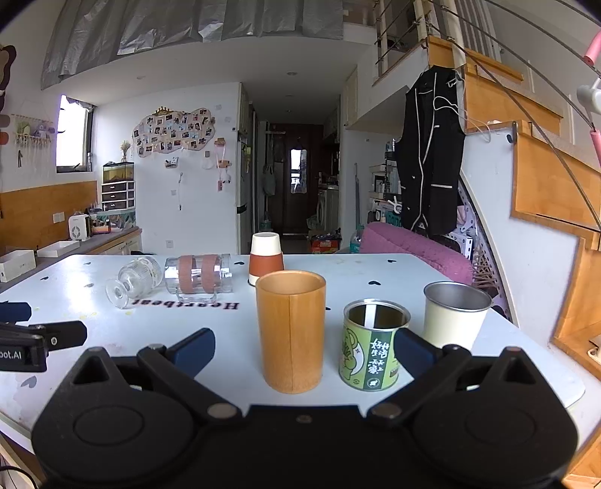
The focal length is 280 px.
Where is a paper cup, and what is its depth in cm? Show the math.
Location: (266, 260)
Edges: (249, 258), (282, 260)
Span in pixels = √((282 - 249)² + (260 - 258)²) = 33 px
True span ≈ 6.7 cm
Distance from the camera = focal length × true span / span in pixels = 280 × 6.7 / 33 = 56.8 cm
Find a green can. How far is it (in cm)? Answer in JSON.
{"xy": [370, 365], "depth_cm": 26.9}
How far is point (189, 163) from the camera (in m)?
2.429
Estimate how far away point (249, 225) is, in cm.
336.3
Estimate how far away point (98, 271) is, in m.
0.616
